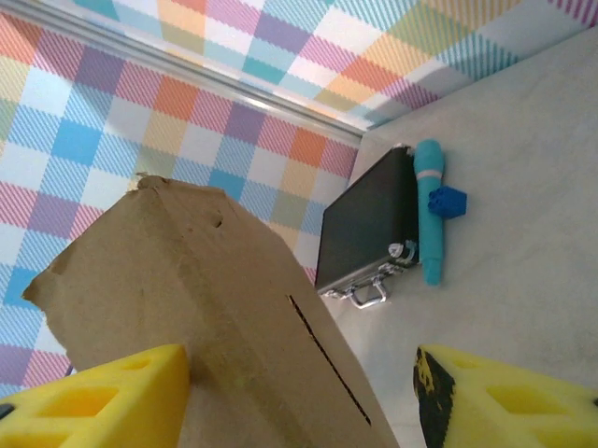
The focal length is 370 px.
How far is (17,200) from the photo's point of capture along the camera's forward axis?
811 mm

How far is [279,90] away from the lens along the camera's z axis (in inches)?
34.15

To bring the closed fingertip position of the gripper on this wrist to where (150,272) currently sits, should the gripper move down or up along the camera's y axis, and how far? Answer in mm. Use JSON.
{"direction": "up", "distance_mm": 23}

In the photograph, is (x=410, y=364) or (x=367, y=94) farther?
(x=367, y=94)

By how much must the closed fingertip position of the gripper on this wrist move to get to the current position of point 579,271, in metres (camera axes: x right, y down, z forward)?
(0.264, 0.008, 0.246)

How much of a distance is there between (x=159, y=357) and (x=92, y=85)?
3.077 ft

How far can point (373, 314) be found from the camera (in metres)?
0.65

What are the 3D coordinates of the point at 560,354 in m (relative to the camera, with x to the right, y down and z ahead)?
(0.243, 0.118, 0.333)

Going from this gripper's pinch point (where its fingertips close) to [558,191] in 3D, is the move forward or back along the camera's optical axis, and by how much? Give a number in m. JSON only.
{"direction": "forward", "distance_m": 0.290}

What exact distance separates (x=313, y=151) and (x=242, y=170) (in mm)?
196

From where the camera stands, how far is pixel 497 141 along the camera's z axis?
0.49m

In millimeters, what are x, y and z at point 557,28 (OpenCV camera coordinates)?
(306, -229, 424)

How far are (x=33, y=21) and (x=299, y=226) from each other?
760mm

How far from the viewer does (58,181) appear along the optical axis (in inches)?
32.64

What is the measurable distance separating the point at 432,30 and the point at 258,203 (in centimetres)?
57.0

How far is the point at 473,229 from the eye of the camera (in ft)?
1.58

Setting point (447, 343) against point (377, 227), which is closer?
point (447, 343)

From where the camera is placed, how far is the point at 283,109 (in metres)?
0.93

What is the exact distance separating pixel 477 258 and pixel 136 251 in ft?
1.49

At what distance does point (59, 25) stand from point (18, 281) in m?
0.58

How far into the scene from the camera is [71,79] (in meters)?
0.82

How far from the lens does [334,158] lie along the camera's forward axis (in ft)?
3.26

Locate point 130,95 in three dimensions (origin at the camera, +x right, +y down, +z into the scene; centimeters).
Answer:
(-38.6, -30.5, 85.6)

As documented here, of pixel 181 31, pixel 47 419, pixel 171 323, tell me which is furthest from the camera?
pixel 181 31

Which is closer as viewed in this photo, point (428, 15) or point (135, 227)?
point (135, 227)

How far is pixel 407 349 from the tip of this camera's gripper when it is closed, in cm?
49.5

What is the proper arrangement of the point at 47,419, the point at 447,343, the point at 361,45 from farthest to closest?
the point at 361,45 → the point at 447,343 → the point at 47,419
